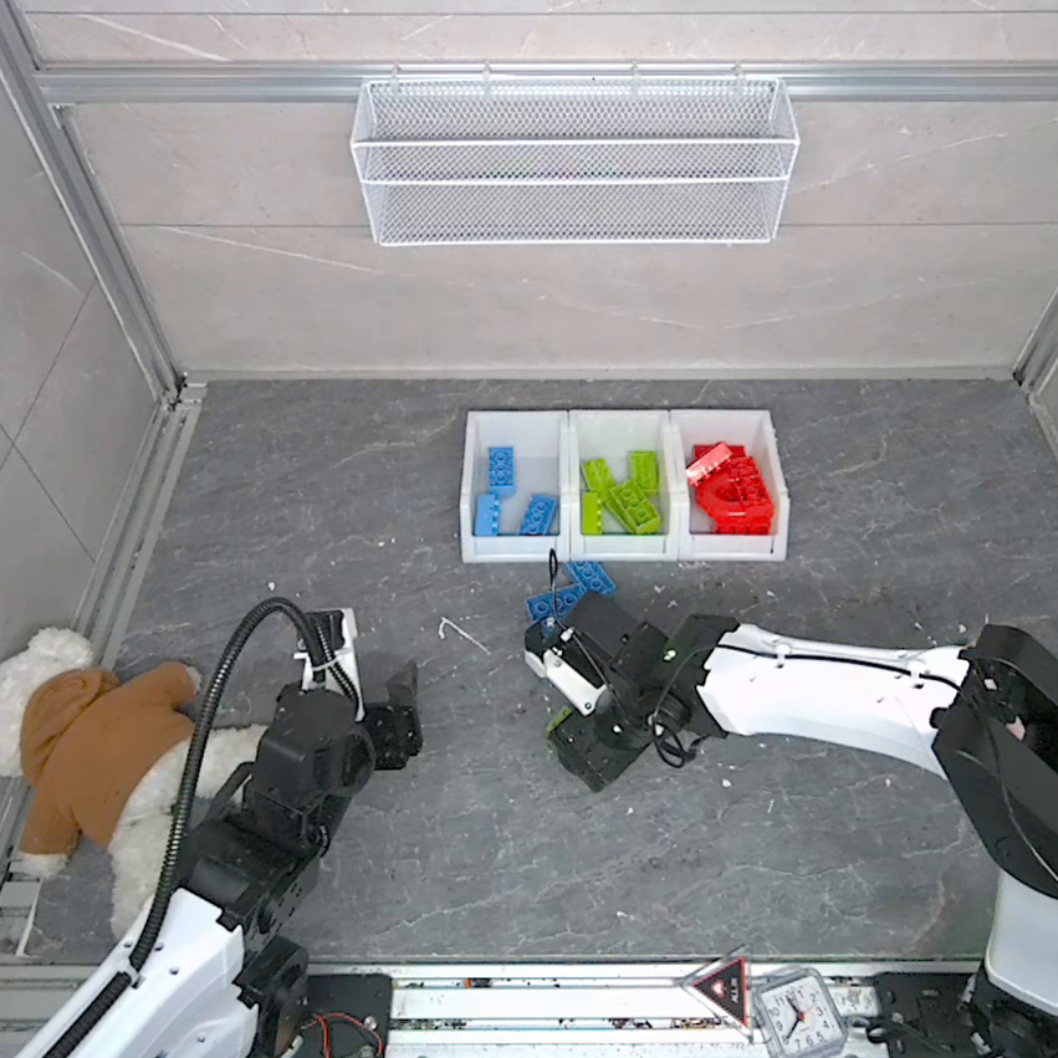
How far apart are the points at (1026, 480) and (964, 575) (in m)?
0.185
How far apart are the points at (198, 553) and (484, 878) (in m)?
0.498
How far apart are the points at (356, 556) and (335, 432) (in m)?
0.200
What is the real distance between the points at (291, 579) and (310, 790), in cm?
43.1
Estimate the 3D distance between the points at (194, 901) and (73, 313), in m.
0.742
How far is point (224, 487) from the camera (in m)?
1.118
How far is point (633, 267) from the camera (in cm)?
113.3
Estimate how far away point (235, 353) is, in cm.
125.1
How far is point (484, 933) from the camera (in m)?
0.800
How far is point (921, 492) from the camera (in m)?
1.117
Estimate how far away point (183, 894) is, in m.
0.573
